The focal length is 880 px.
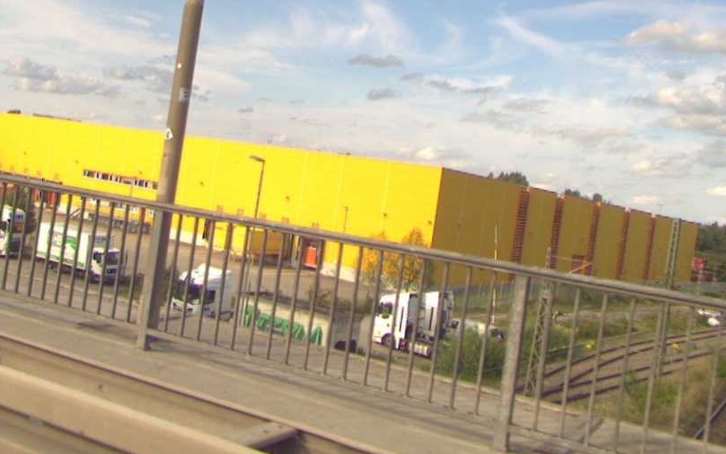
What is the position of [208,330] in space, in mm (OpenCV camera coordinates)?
(-8464, 5382, 47371)

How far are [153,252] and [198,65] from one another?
1385mm

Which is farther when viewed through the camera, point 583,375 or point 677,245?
point 583,375

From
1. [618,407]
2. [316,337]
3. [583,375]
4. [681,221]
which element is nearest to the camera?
[316,337]

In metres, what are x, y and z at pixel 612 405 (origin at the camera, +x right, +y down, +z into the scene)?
(13.97, 9.70, 53.28)

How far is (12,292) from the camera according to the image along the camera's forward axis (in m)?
7.47

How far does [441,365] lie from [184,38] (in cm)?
5034

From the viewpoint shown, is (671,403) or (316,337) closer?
(316,337)

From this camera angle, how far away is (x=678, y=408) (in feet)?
171

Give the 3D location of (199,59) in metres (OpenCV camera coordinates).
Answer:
(-1.21, -1.18, 6.29)

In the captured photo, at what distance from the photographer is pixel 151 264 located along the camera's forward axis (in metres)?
6.11

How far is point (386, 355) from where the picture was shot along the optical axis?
5092cm

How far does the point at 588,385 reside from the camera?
59530 mm

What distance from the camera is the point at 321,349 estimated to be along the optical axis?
153 feet

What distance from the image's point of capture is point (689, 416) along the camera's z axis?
54.1 m

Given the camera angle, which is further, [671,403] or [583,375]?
[583,375]

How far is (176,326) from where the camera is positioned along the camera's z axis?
5105 centimetres

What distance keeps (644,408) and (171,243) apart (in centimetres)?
5057

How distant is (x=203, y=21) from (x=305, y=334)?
41648 mm

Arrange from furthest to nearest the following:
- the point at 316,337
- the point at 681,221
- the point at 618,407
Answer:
1. the point at 681,221
2. the point at 618,407
3. the point at 316,337

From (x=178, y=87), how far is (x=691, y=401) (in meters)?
54.6

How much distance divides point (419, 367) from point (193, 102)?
165 ft

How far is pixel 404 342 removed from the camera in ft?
195
